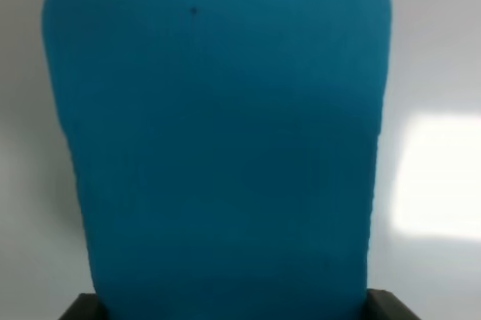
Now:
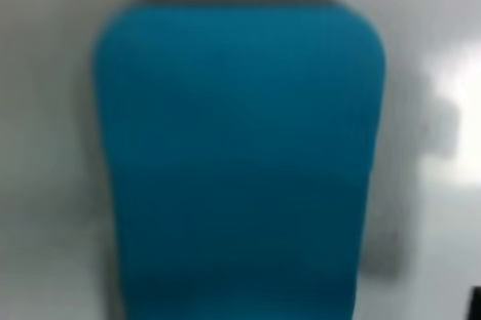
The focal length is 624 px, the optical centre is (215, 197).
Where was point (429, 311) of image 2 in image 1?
out of view
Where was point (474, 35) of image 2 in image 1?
out of view
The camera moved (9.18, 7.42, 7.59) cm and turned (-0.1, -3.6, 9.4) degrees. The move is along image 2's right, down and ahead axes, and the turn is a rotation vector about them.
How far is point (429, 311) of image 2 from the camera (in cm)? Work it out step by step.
Match in image 1: out of view, so can't triangulate
Estimated depth ≈ 16.3 cm
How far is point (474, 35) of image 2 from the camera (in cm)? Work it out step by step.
Match in image 1: out of view, so can't triangulate
Estimated depth ≈ 13.5 cm
